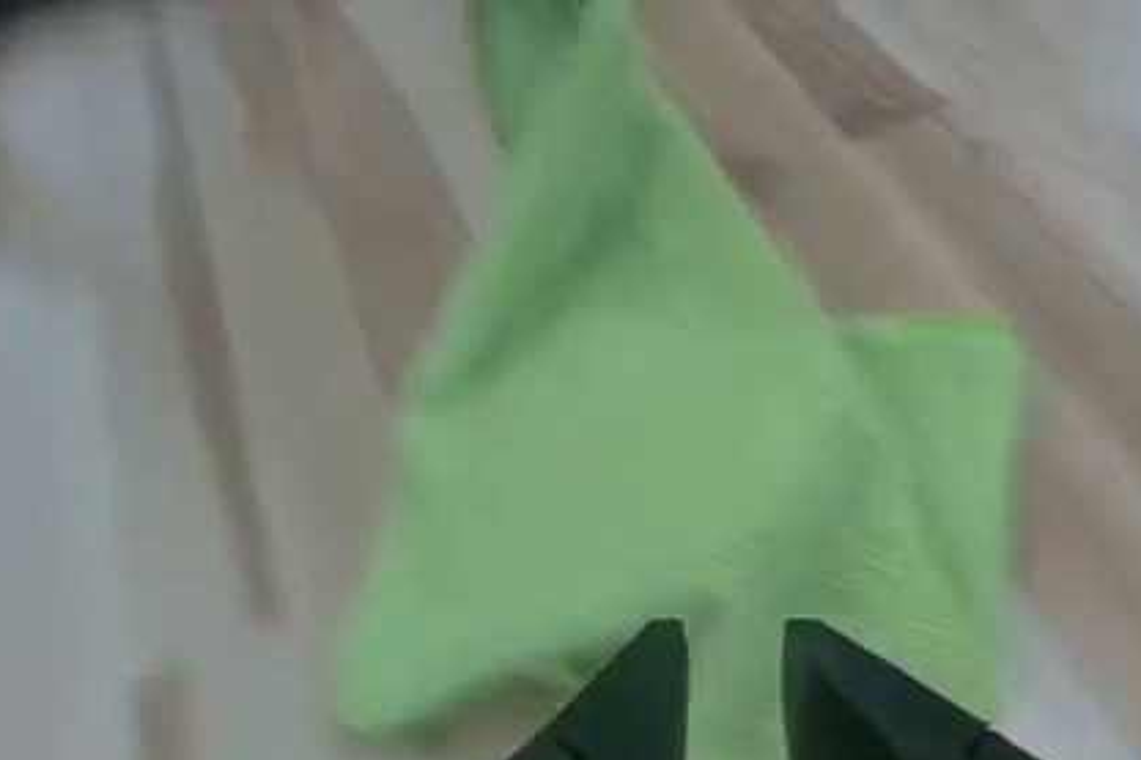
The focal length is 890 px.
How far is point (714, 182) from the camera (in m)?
0.28
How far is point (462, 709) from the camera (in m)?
0.22
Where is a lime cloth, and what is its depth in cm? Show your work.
Pixel: (673, 437)
Edges: (414, 365), (1011, 485)
Apparent size = sqrt((1011 - 414)**2 + (485 - 365)**2) = 609 px
Actual size ~ 17.0 cm
Depth = focal length * actual size / apparent size = 890 * 17.0 / 609 = 24.8 cm
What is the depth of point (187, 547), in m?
0.25
